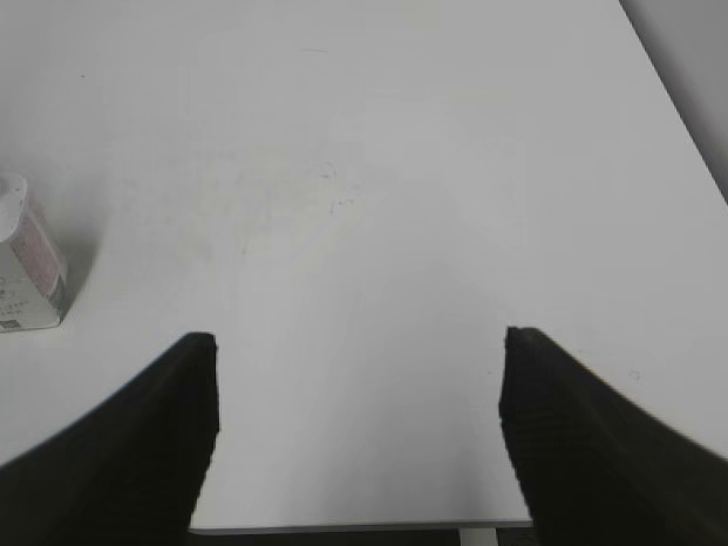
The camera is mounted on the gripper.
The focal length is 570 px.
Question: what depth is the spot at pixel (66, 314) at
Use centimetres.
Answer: 40.2 cm.

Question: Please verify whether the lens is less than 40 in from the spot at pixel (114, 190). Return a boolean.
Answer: True

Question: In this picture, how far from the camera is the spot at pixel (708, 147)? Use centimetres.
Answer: 51.1 cm.

